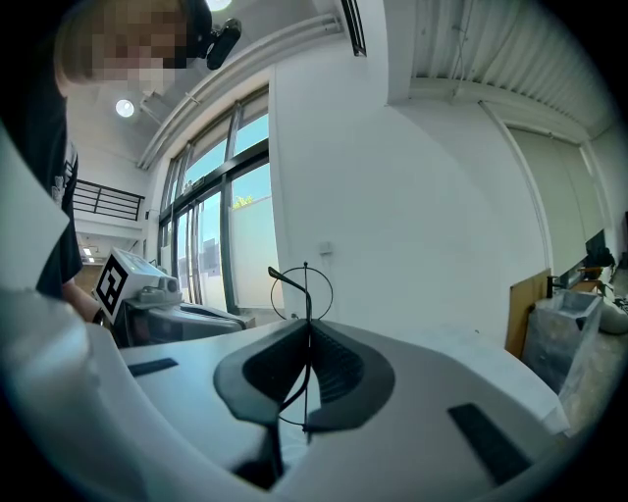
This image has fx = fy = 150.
Which one's nearer, the surface at (325,333) or the surface at (298,176)?
surface at (325,333)

Estimate depth: the surface at (180,248). In inches, please. Number only.
86.1

Is the surface at (315,142) nearer to the camera than the surface at (358,243), or the other way round?
surface at (358,243)

What's the depth to the surface at (248,180)? In inches, please. Number only.
70.7

What is the distance between the camera and the surface at (395,139)? In inches, please. Number only.
34.0

